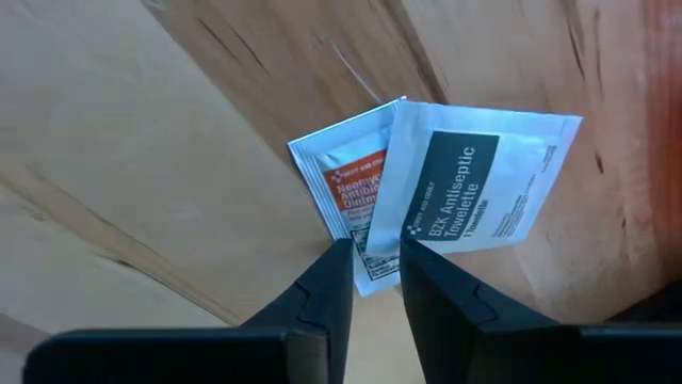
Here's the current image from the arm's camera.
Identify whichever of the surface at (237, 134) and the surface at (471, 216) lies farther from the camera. surface at (471, 216)
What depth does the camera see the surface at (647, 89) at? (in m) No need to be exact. 0.11
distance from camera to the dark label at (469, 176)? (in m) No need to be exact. 0.11
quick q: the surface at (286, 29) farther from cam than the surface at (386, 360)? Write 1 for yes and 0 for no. 0
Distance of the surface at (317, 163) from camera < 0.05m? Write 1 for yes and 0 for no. 0
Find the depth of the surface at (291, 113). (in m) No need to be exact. 0.09
